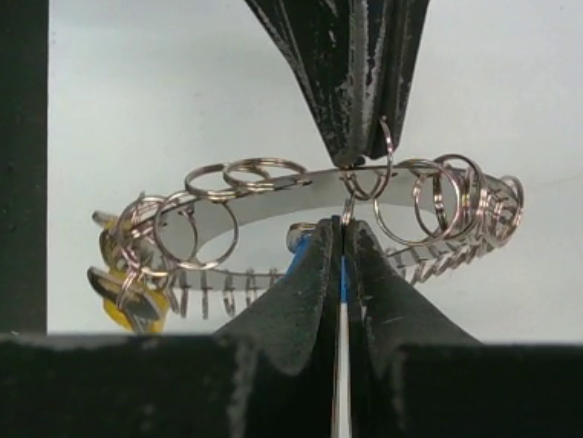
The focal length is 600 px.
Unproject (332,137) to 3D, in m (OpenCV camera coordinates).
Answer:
(0.010, -0.020, 0.146)

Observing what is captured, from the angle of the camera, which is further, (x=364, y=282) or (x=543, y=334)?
(x=543, y=334)

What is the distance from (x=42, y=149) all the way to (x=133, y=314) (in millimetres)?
232

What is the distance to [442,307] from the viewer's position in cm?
40.5

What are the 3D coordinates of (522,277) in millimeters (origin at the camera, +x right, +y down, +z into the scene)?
(168, 43, 428)

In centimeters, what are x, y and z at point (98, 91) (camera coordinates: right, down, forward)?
(-12.8, -8.6, 40.7)

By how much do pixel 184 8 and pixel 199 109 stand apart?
0.088 meters

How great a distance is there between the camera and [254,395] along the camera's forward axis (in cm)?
3.8

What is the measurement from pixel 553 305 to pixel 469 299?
6.8 centimetres

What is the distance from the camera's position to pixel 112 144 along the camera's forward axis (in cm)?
39.5

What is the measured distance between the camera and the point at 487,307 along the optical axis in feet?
1.353

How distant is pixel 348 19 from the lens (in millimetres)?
125

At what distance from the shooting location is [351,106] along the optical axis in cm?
13.6

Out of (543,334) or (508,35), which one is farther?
(508,35)

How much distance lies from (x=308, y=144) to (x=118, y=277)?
254 mm

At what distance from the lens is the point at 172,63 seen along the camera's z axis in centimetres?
42.6

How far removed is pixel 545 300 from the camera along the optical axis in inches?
16.72

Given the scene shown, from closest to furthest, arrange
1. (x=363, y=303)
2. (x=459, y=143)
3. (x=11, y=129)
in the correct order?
1. (x=363, y=303)
2. (x=11, y=129)
3. (x=459, y=143)

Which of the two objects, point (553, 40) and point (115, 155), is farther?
point (553, 40)

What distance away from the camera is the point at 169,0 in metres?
0.445

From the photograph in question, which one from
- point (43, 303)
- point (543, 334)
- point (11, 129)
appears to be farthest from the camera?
point (543, 334)

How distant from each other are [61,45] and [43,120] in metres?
0.058

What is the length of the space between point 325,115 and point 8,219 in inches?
11.20
